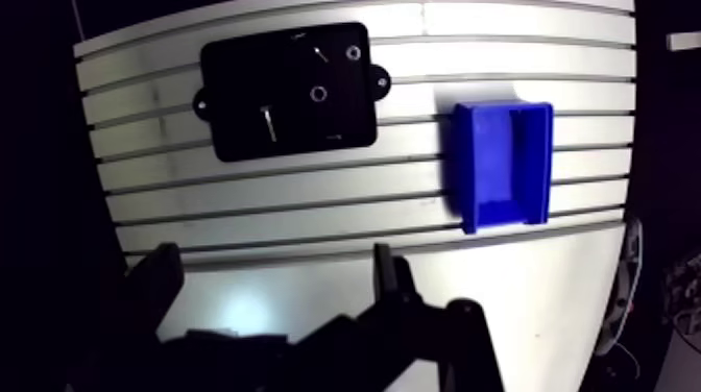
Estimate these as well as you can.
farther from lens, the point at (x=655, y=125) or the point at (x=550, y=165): point at (x=655, y=125)
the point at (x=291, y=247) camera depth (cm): 54.5
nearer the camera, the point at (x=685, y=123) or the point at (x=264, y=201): point at (x=264, y=201)
